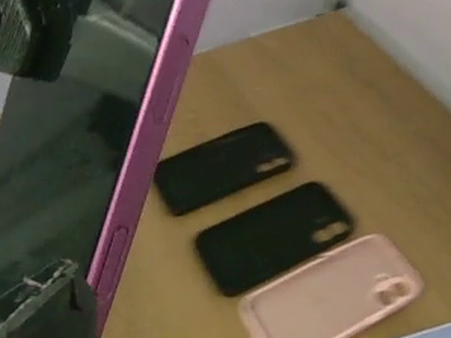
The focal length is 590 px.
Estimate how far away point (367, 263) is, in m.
0.558
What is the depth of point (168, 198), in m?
0.611
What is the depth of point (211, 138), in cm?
68.8
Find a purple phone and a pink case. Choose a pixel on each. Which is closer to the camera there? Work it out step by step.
Purple phone: pixel (79, 138), depth ≈ 13.4 cm
Pink case: pixel (328, 301), depth ≈ 52.7 cm
Comparison: 13.4 < 52.7
Answer: purple phone
